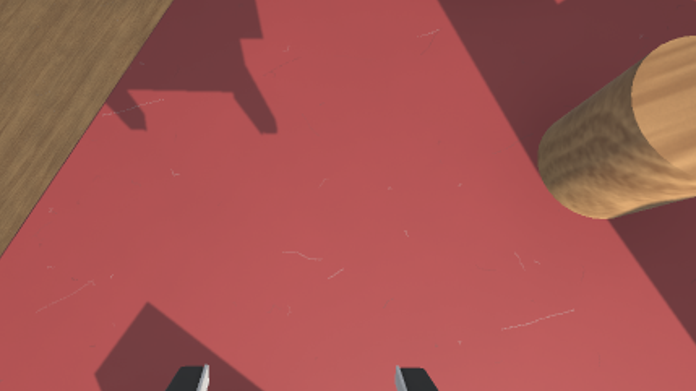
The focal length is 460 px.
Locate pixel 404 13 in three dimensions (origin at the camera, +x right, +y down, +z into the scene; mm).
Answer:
(26, -86, 217)

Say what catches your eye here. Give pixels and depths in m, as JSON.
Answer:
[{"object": "cylinder", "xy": [672, 130], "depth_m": 0.146}]

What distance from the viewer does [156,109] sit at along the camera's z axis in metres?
0.199

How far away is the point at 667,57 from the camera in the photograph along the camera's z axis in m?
0.151

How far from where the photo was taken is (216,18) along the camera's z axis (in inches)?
8.31

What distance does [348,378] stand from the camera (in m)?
0.181

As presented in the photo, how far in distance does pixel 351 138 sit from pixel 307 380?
10.2 cm

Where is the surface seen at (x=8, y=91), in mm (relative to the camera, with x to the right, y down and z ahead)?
(-690, -211, 840)

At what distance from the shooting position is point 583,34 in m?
0.220

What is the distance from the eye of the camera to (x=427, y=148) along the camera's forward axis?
204 millimetres

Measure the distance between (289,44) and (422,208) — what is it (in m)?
0.097

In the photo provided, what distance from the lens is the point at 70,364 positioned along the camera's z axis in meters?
0.174

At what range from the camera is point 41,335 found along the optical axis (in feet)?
0.574
